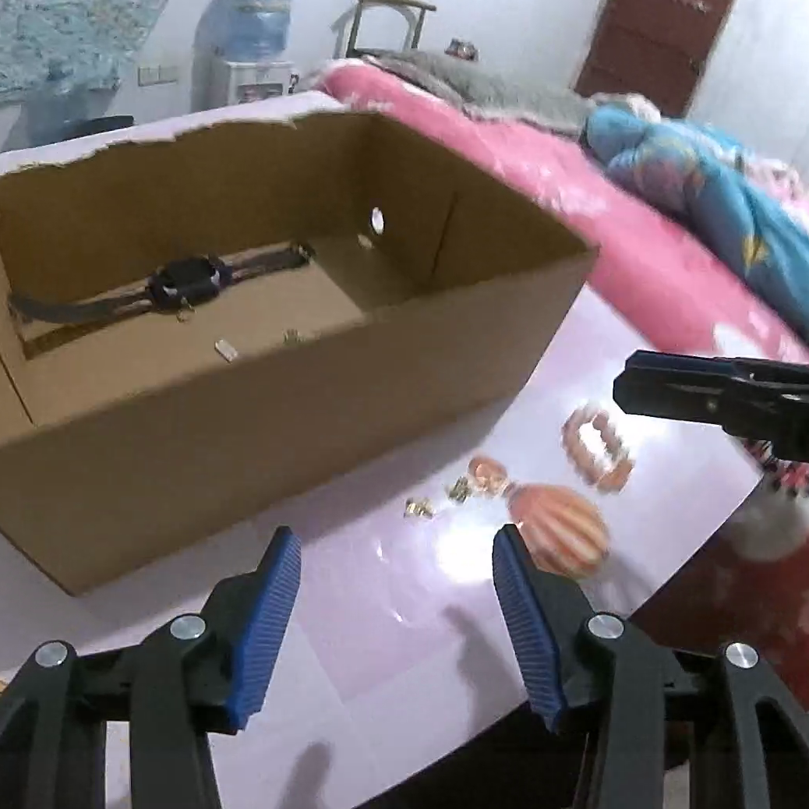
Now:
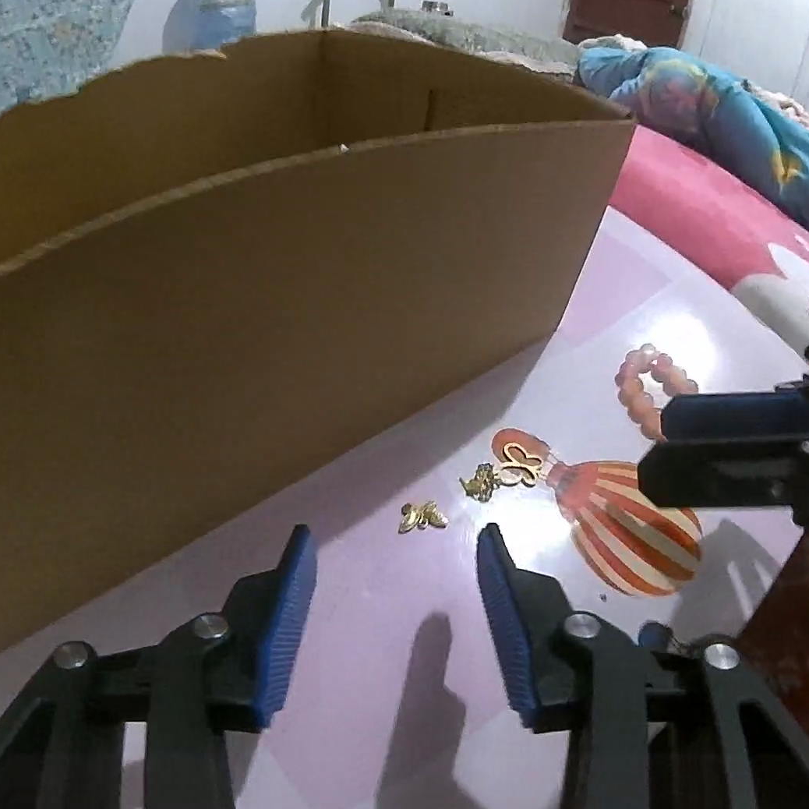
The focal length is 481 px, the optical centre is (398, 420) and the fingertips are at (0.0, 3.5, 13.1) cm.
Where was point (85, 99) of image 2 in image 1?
[177, 148]
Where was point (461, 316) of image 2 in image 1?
[458, 383]
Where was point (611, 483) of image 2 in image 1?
[549, 500]
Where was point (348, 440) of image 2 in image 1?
[372, 455]
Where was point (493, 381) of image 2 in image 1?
[472, 422]
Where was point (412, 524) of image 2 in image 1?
[412, 513]
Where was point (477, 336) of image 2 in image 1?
[462, 393]
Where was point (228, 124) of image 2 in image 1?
[286, 185]
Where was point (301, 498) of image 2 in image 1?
[325, 494]
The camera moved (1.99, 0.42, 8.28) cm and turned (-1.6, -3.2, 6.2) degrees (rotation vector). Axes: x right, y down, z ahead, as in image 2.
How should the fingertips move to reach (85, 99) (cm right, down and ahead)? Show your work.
Match in image 1: (177, 148)
Lens distortion: too large to triangulate
Depth: about 17.2 cm
Right of the camera: about -16.8 cm
Down from the camera: about -17.2 cm
From the fingertips = (right, down, depth) - fingertips = (-16.8, -17.2, 17.2) - (0.0, 3.5, 13.1) = (-16.8, -20.7, 4.1) cm
Is that point where the fingertips would close? no
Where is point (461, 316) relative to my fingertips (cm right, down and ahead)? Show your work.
Match in image 1: (458, 383)
Lens distortion: small
Without the rotation = (458, 383) rotated by (1.6, 3.2, -6.2) degrees = (481, 361)
Shift in y = 361 - 316 = 45 px
Pixels from centre = 361 - 420 = -59 px
Depth = (focal length * move down - pixels from centre * move ahead) / shift = (481 * 0.42 - (-59) * 8.28) / 45 = (202.02 - (-488.52)) / 45 = 690.54 / 45 = 15.3 cm
Right of the camera = (x - centre x) * depth / focal length = (461 - 398) * 15.3 / 481 = 2.0 cm
Down from the camera = (y - centre y) * depth / focal length = (316 - 420) * 15.3 / 481 = -3.3 cm
From the fingertips = (right, down, depth) - fingertips = (2.0, -3.3, 15.3) - (0.0, 3.5, 13.1) = (2.0, -6.8, 2.2) cm
Is that point where the fingertips would close? no
